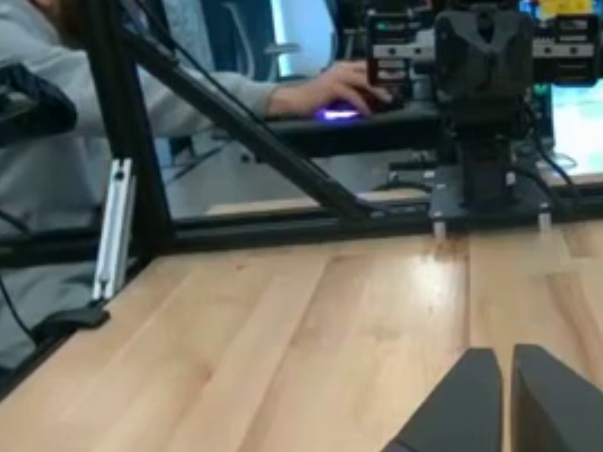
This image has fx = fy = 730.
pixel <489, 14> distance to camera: 21.3 inches.
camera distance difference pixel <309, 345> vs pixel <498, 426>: 18.7 inches.
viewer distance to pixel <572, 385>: 3.3 inches.
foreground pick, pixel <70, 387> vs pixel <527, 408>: Pixel <527, 408>.
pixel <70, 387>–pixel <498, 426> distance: 20.4 inches.
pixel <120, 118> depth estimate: 30.2 inches.
